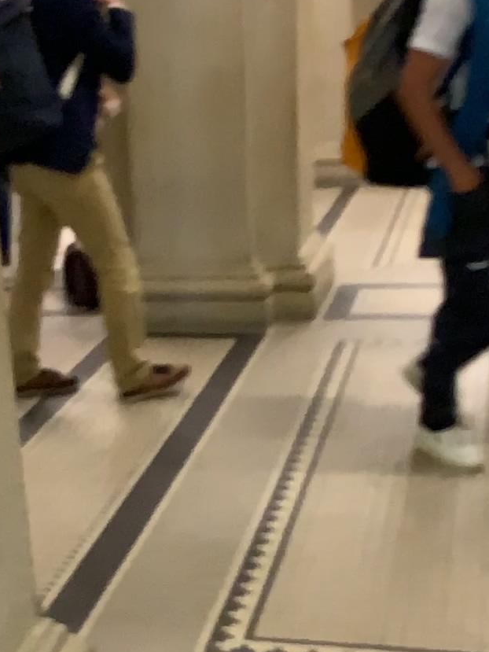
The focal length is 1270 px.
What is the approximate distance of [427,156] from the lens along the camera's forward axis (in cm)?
377

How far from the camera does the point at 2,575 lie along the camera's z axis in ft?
7.49

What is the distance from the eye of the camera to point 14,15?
4.36 metres

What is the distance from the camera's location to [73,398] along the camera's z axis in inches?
188

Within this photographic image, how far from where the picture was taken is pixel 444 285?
3.95m

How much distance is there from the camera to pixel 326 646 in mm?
2905

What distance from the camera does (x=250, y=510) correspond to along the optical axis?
12.1 feet

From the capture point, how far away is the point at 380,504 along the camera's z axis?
371 centimetres
